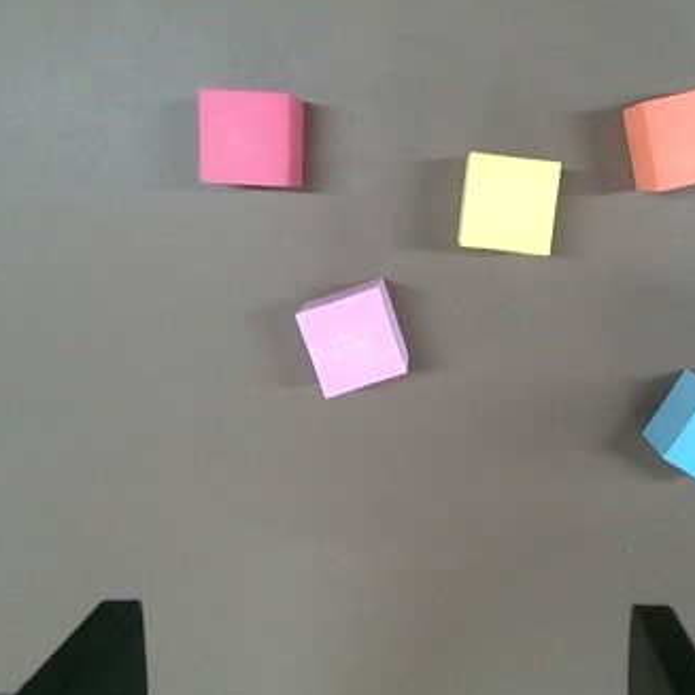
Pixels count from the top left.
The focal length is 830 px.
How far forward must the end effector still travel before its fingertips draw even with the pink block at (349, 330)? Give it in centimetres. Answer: 40.2 cm
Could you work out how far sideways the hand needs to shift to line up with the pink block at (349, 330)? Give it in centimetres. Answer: Left: 5.1 cm
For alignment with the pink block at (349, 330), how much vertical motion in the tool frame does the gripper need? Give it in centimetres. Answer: Up: 3.4 cm
